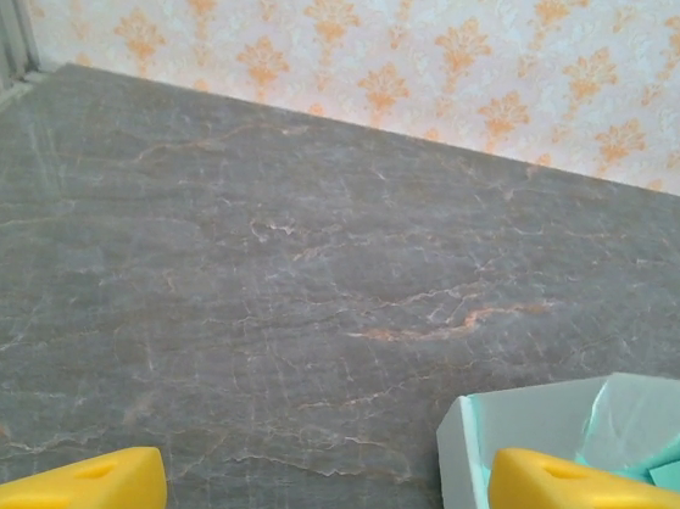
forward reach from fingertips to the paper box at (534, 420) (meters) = 0.082
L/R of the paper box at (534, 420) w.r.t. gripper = right
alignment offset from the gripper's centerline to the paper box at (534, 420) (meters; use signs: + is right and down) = (0.083, 0.057)
